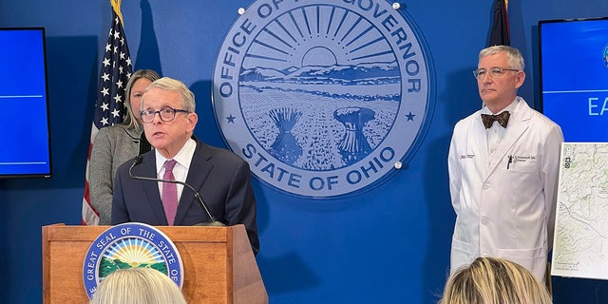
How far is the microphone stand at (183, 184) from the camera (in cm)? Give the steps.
Opposite edges: (133, 159), (225, 226)
Physical span ≈ 39.1 cm
Span in the image = √((225 − 133)² + (226 − 159)²) = 114 px
Focal length ≈ 1700 px
Distance from the camera = focal length × physical span ÷ span in the image = 1700 × 39.1 ÷ 114 = 583.1 cm
